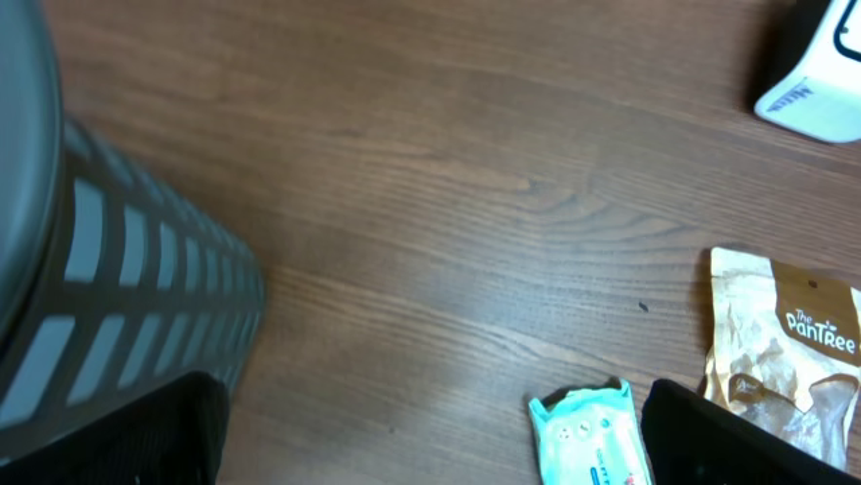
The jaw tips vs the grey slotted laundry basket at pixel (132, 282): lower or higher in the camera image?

Lower.

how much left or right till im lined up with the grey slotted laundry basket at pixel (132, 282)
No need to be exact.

9 cm to the left.

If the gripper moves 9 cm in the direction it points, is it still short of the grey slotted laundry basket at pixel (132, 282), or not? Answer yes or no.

No.

